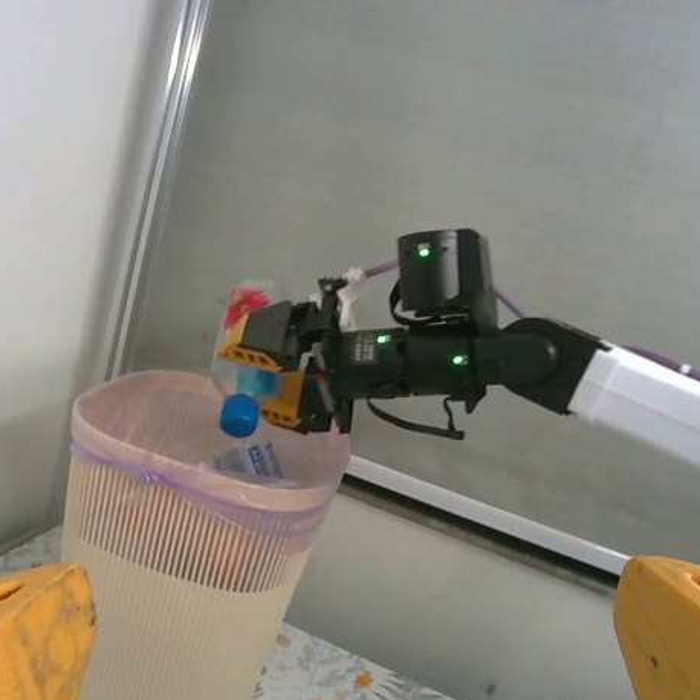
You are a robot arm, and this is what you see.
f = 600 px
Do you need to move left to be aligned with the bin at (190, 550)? yes
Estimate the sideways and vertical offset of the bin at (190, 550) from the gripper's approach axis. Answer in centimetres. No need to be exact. 13 cm to the left / 28 cm down
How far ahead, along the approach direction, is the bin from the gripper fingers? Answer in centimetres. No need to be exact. roughly 31 cm
